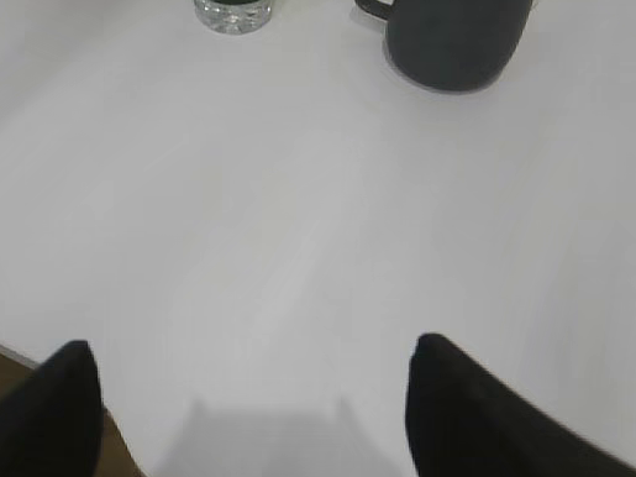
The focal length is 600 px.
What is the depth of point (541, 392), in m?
0.304
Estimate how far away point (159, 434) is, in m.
0.283
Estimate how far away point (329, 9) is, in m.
0.467
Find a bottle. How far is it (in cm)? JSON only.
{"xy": [232, 8], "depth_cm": 42.4}
